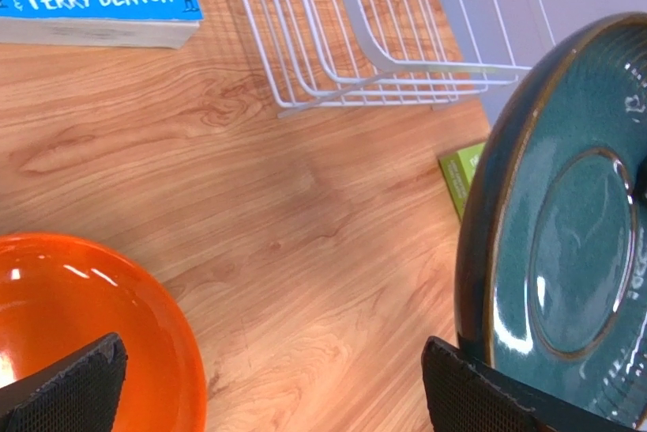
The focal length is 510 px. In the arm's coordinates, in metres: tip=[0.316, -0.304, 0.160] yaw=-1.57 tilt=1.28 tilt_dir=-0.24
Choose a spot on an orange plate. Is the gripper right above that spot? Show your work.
Orange plate: at (19, 297)
Going straight down, the gripper lands at: (91, 393)
Offset right in the picture ≈ -0.045 m
Offset up in the picture ≈ 0.039 m
Picture right, in the arm's axes = (cos(yaw), sin(yaw)) = (cos(-1.57), sin(-1.57)) = (0.001, -1.000)
Picture up, in the arm's axes = (-sin(yaw), cos(yaw)) = (1.000, 0.001)
Move = offset right × picture right + offset up × picture up = -0.045 × (0.001, -1.000) + 0.039 × (1.000, 0.001) = (0.039, 0.045) m
Goal = tip + move = (0.316, -0.304) + (0.039, 0.045) = (0.355, -0.259) m
Distance to move = √(0.039² + 0.045²) = 0.060 m
Lined up (within 0.02 m)? 0.060 ≥ 0.02, so no
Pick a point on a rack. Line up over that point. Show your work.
Rack: at (321, 67)
Going straight down, the gripper lands at: (91, 393)
Offset right in the picture ≈ 0.159 m
Offset up in the picture ≈ 0.287 m
Picture right, in the arm's axes = (cos(yaw), sin(yaw)) = (cos(-1.57), sin(-1.57)) = (0.001, -1.000)
Picture up, in the arm's axes = (-sin(yaw), cos(yaw)) = (1.000, 0.001)
Move = offset right × picture right + offset up × picture up = 0.159 × (0.001, -1.000) + 0.287 × (1.000, 0.001) = (0.287, -0.159) m
Goal = tip + move = (0.316, -0.304) + (0.287, -0.159) = (0.603, -0.463) m
Distance to move = √(0.287² + (-0.159)²) = 0.328 m
Lined up before moving (within 0.02 m)? 0.328 ≥ 0.02, so no
